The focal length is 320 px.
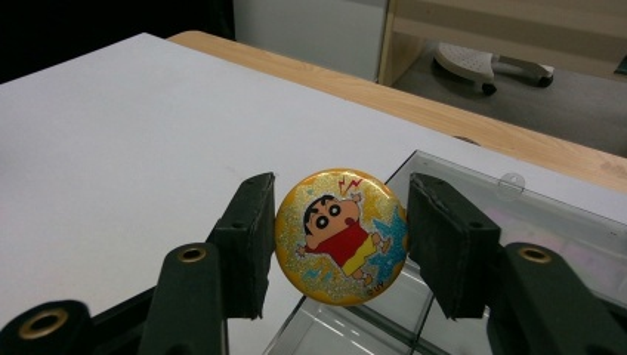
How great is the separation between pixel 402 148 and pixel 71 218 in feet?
1.01

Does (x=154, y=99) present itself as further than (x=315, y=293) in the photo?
Yes

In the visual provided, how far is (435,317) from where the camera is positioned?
20.4 centimetres

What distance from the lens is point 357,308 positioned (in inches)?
8.01

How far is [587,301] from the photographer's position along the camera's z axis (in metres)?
0.05

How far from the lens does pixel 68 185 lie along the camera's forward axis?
0.954 ft

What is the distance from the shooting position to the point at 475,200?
0.912 feet

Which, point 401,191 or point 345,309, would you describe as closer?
point 345,309

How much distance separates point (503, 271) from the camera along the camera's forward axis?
0.06 m

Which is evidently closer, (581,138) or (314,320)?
(314,320)

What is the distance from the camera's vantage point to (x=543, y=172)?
30.5 cm

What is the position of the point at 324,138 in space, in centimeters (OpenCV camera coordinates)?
(1.3, -4.3, 34.2)

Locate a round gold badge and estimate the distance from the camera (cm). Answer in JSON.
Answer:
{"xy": [340, 237], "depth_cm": 9.0}

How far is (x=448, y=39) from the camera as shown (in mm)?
1277

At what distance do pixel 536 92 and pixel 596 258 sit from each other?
1.73 metres

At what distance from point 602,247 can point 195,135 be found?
37.6cm

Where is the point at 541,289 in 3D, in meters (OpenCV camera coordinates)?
(0.040, 0.019, 0.055)

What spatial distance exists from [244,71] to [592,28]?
3.911 feet
